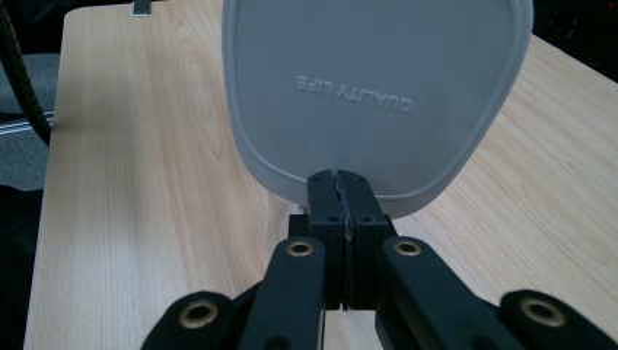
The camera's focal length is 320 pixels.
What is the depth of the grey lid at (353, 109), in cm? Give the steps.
True span ≈ 8.3 cm
Endpoints: (229, 109), (499, 109)
Apparent span = 499 - 229 = 270 px
Distance = focal length × true span / apparent span = 320 × 8.3 / 270 = 9.8 cm
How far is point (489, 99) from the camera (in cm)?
9.3
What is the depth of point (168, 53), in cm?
35.0
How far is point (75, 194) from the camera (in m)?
0.225
